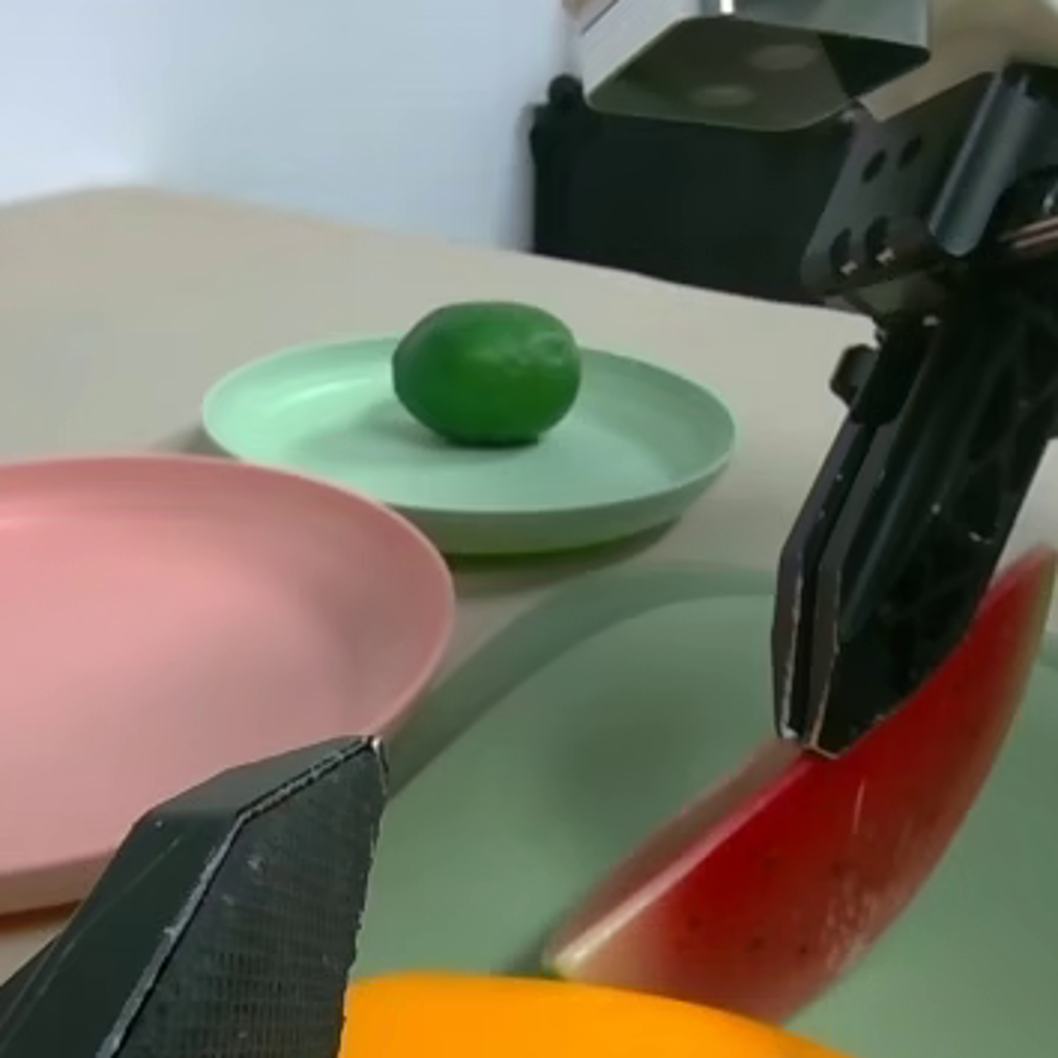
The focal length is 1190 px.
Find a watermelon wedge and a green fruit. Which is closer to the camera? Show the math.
Watermelon wedge: pixel (745, 907), depth ≈ 19.7 cm
Green fruit: pixel (485, 369), depth ≈ 43.5 cm
Comparison: 19.7 < 43.5
Closer to the camera: watermelon wedge
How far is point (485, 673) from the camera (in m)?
0.312
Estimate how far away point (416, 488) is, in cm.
41.6
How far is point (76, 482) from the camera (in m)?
0.358
